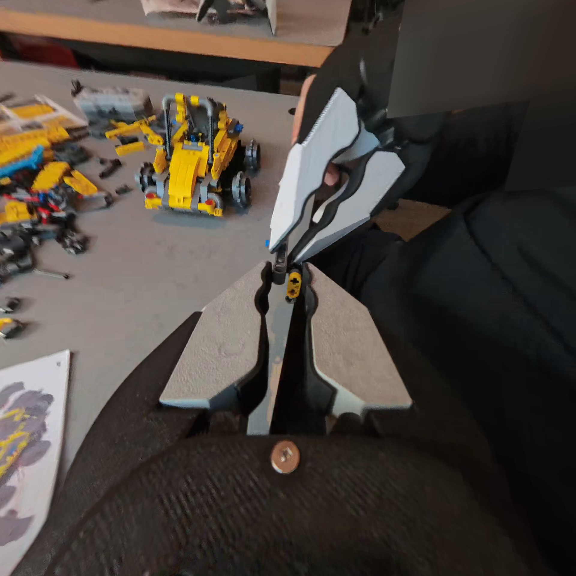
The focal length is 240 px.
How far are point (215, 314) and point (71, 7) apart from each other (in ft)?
2.804

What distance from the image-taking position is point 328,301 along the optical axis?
10.0 cm

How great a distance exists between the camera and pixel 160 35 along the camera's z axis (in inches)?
18.28

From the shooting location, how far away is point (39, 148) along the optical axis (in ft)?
1.056

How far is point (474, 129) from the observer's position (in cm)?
26.3

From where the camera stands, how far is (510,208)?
18.5 centimetres

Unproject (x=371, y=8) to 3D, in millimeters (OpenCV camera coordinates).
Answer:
(693, -2324, 2012)

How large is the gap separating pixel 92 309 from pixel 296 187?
20.8cm

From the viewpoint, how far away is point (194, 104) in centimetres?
25.2

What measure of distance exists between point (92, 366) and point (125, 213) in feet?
0.603

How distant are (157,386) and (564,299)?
20.6 centimetres

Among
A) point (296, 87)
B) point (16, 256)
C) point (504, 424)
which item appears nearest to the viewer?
point (504, 424)

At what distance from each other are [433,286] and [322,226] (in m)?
0.108

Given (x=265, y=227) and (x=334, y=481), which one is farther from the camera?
(x=265, y=227)

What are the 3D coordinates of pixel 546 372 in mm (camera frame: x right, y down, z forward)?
(143, 47, 133)

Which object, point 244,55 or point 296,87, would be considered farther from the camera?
point 296,87

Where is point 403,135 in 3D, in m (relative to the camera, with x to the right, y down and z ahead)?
(0.075, -0.098, 0.156)

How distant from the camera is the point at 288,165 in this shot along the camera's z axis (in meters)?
0.146

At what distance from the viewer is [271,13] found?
436 mm

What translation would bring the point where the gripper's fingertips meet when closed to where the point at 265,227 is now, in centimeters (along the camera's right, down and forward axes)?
(-2.6, -5.6, 13.2)

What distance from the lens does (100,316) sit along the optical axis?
212 mm

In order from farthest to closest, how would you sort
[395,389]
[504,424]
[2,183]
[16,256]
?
1. [2,183]
2. [16,256]
3. [504,424]
4. [395,389]

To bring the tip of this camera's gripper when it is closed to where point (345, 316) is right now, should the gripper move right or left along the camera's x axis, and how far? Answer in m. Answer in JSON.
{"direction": "right", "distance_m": 0.022}

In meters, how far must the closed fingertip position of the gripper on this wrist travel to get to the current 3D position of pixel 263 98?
0.508

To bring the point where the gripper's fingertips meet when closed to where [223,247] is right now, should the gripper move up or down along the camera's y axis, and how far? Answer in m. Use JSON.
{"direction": "up", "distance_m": 0.029}

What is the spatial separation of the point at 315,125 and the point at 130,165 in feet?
1.062

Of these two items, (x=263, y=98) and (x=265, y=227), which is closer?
(x=265, y=227)
